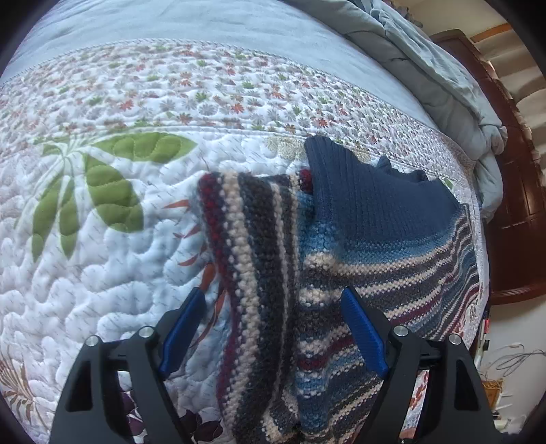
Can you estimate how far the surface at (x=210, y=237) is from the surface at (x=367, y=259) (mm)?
118 mm.
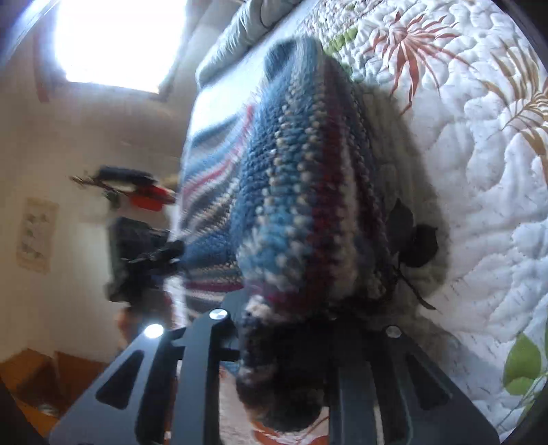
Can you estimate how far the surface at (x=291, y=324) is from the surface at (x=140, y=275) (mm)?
226 mm.
